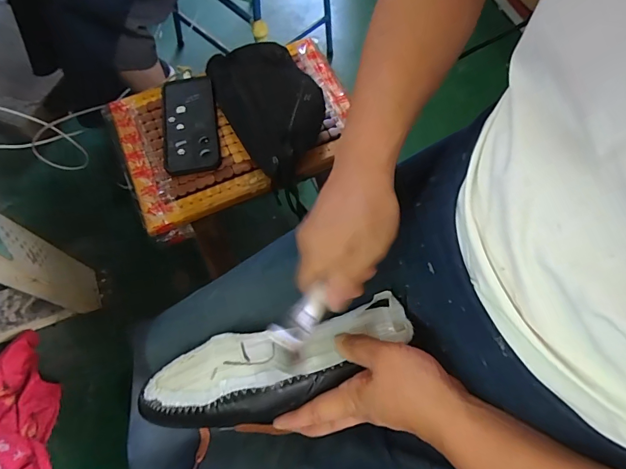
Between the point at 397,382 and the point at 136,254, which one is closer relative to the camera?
the point at 397,382

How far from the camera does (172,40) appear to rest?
1308 millimetres

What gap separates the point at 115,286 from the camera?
95.6cm

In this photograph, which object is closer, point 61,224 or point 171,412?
point 171,412

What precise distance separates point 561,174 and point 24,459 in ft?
3.483

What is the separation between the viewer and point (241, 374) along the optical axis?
1.125 feet

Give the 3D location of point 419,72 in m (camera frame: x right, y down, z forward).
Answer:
(0.083, -0.127, 0.311)

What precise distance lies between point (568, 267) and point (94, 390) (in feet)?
3.065

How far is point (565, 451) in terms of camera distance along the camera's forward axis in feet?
0.848

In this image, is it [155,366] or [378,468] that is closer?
[378,468]

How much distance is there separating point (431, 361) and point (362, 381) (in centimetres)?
5.8

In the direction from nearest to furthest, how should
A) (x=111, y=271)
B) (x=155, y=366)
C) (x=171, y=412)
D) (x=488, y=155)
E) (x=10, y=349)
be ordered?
(x=488, y=155), (x=171, y=412), (x=155, y=366), (x=10, y=349), (x=111, y=271)

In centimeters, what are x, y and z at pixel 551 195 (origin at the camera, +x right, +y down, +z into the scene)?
(13.6, -2.2, 22.8)

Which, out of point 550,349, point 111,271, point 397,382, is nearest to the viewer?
point 550,349

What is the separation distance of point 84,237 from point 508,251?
103.7 centimetres

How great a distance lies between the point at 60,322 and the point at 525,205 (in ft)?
3.281

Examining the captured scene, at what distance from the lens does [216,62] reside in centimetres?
62.3

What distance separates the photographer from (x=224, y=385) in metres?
0.335

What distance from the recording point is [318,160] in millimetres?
577

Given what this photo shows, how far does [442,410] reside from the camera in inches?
11.30

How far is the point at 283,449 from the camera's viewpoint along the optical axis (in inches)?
15.39

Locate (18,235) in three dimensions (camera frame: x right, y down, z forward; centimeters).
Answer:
(-51.9, 0.2, 68.8)

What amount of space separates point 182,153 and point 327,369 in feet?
1.245
